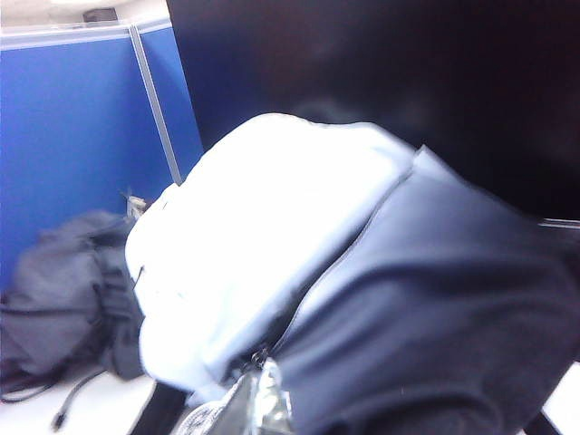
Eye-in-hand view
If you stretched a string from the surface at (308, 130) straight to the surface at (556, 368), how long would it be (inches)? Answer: ~13.2 inches
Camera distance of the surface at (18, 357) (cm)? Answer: About 50.1 centimeters from the camera.
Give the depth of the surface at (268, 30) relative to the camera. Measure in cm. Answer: It's about 53.0 centimeters away.
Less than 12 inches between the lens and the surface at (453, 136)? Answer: No.
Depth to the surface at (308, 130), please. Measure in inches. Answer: It's roughly 19.4 inches from the lens.
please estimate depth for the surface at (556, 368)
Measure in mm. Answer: Around 303 millimeters.
